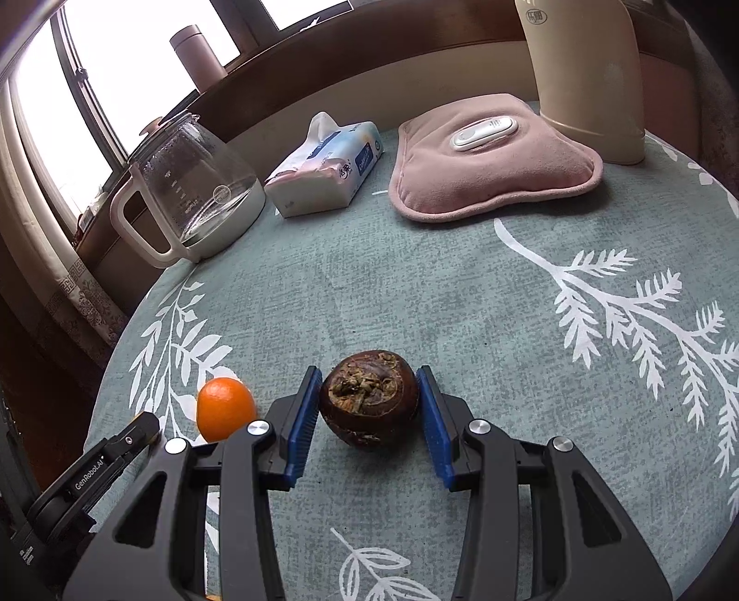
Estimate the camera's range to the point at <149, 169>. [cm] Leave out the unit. 24.8
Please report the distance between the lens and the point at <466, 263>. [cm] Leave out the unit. 15.3
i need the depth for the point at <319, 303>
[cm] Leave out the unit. 18.3
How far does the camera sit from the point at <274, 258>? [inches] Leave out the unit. 9.5
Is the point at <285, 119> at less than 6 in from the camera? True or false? False
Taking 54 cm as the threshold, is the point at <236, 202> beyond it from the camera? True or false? False
